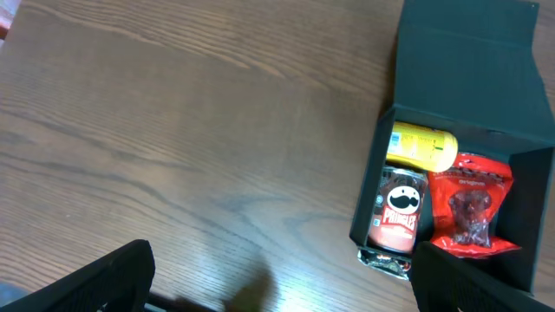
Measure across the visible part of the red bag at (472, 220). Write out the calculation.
Physical size ≈ 14.1 cm
Endpoints: (466, 154), (476, 257)
Apparent size = √((476 − 466)² + (257 − 154)²) = 103 px
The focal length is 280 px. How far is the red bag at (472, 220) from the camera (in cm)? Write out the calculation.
Depth = focal length × physical size ÷ apparent size = 280 × 14.1 ÷ 103 = 38.3 cm
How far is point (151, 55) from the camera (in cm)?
48.0
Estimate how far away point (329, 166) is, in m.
0.432
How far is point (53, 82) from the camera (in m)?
0.491
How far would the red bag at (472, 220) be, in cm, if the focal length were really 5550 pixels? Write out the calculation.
Depth = focal length × physical size ÷ apparent size = 5550 × 14.1 ÷ 103 = 759.8 cm
